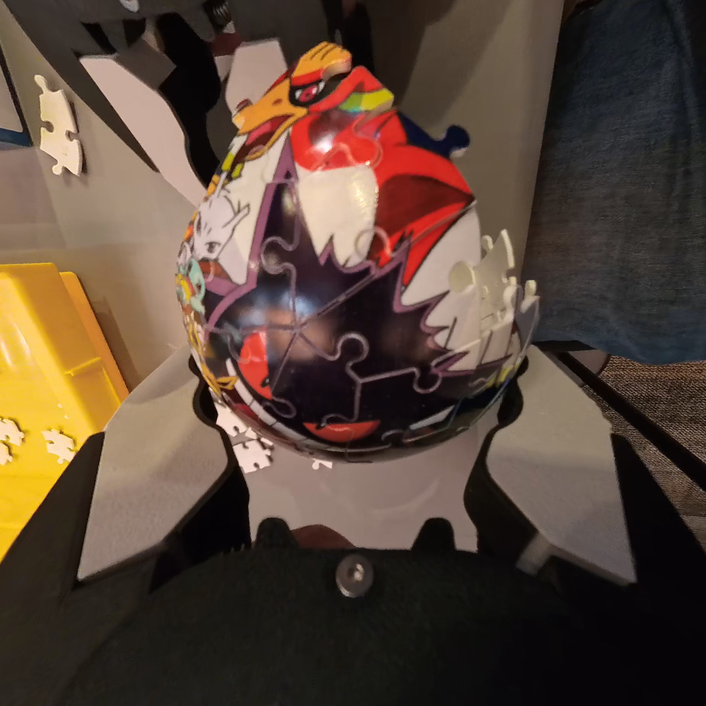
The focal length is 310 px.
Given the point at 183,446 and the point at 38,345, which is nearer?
the point at 183,446

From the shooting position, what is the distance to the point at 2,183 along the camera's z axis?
0.665 ft

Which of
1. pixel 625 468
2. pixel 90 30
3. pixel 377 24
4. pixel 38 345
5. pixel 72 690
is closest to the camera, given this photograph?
pixel 72 690

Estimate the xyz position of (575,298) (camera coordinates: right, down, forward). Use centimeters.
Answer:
(14.7, -3.6, 20.5)

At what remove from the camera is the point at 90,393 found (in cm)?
20.3

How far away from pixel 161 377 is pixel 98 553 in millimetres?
54

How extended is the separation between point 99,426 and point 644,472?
0.272 meters

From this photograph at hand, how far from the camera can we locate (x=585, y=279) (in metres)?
0.196

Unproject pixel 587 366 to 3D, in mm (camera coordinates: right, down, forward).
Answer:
(643, 38, 845)

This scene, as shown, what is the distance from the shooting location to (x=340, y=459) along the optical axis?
8.7 cm

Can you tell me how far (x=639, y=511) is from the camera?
2.35 inches

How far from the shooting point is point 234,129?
15.1 cm

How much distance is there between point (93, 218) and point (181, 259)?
187 mm

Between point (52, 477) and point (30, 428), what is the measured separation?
0.058 metres

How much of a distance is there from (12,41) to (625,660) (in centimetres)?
32.9

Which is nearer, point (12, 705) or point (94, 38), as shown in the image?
point (12, 705)

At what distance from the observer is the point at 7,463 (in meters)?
0.305

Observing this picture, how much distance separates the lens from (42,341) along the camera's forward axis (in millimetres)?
182

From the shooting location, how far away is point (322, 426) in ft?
0.241

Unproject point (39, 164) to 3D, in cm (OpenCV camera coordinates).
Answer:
(-19.0, -11.4, 19.5)

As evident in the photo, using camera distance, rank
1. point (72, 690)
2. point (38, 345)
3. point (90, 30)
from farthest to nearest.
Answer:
point (38, 345), point (90, 30), point (72, 690)

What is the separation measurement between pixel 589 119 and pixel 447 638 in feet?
0.792

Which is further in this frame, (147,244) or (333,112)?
(147,244)
